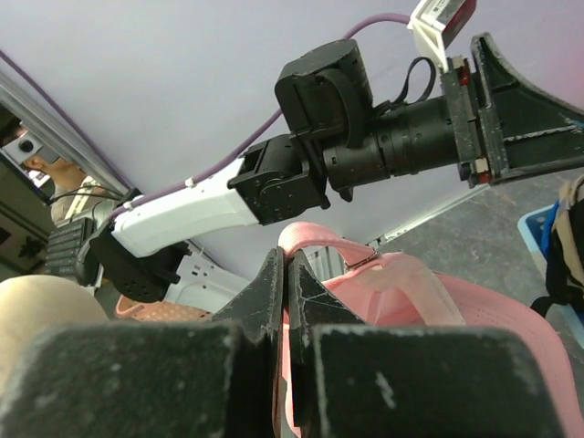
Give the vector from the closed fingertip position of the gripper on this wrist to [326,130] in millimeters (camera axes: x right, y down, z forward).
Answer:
(29, -88, 136)

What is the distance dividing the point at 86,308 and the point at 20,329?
0.096 meters

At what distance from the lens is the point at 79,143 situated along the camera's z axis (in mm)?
682

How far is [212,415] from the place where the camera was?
0.029m

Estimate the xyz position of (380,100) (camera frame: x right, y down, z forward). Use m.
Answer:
(0.165, -0.220, 0.656)

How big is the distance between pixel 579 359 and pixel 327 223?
0.505 meters

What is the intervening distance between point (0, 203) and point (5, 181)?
309 millimetres

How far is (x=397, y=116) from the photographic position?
0.285 metres

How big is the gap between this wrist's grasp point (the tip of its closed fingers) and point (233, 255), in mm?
737

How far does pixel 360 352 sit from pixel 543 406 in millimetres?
16

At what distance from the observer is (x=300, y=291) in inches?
3.83

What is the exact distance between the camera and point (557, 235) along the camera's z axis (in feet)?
1.269

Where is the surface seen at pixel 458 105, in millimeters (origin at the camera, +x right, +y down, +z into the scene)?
(120, -83, 255)

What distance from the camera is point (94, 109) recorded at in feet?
2.150

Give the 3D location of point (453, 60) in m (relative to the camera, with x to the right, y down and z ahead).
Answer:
(0.118, -0.116, 0.258)

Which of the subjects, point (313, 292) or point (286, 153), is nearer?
point (313, 292)

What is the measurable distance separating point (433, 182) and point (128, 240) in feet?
2.006

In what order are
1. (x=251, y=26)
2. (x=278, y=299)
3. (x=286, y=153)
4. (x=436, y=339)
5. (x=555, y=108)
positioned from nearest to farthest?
(x=436, y=339) < (x=278, y=299) < (x=555, y=108) < (x=286, y=153) < (x=251, y=26)

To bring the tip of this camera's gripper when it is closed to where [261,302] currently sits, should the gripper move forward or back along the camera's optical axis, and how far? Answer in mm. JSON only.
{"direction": "back", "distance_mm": 60}

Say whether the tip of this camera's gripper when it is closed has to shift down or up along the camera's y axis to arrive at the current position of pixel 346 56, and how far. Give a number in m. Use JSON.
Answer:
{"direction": "up", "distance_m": 0.134}

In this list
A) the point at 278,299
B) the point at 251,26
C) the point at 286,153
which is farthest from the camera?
the point at 251,26

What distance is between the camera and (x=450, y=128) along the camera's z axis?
0.265 meters

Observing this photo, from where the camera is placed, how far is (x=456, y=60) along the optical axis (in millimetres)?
256

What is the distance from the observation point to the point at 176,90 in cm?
63.8

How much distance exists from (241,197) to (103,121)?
0.481 metres

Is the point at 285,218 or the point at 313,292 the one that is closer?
the point at 313,292
